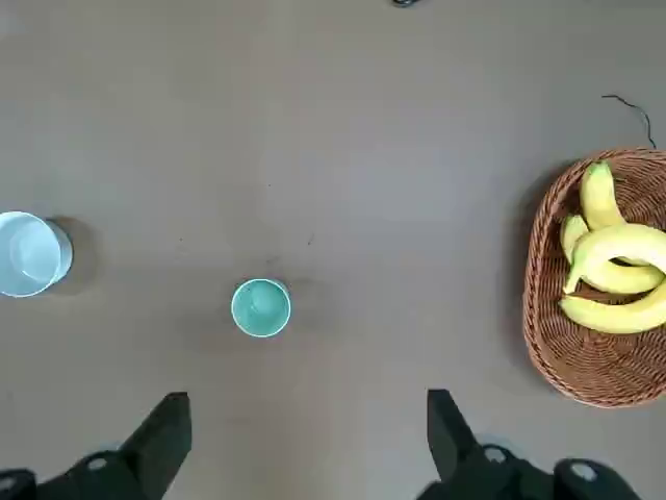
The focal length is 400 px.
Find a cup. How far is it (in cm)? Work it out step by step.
Location: (260, 308)
Endpoints: (231, 308), (290, 308)
Apparent span = 290 - 231 = 59 px
True span ≈ 8.1 cm
Depth = focal length × true span / apparent span = 400 × 8.1 / 59 = 54.9 cm
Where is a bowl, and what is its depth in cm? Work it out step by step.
Location: (32, 252)
Endpoints: (36, 216), (36, 294)
Apparent span = 294 - 216 = 78 px
True span ≈ 11.1 cm
Depth = focal length × true span / apparent span = 400 × 11.1 / 78 = 56.9 cm
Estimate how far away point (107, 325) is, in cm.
61.0
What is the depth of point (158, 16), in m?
0.581
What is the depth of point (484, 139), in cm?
58.2
